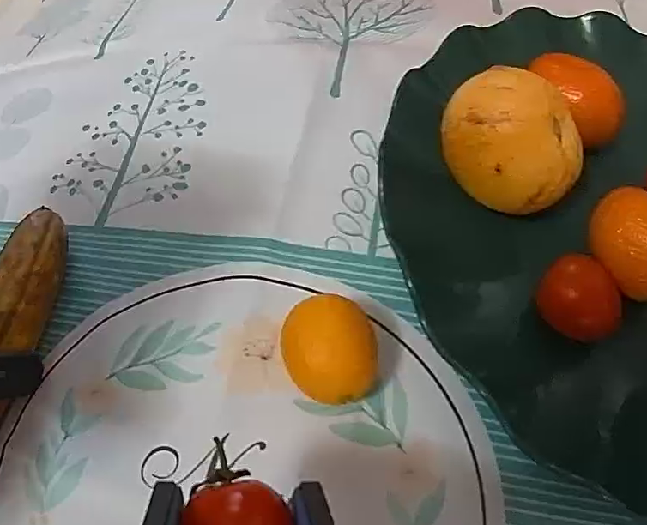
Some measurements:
Input: Which has the larger depth value, the small orange @ 330,350 or the spot at 359,126? Tell me briefly.
Output: The spot at 359,126 is further away.
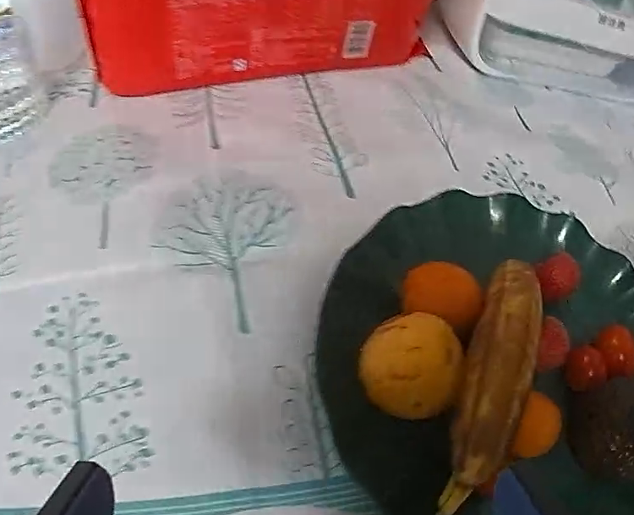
Input: Which has the larger depth value, the dark green scalloped plate @ 385,264 or the browned banana @ 499,374? Tell me briefly.
Output: The dark green scalloped plate is further away.
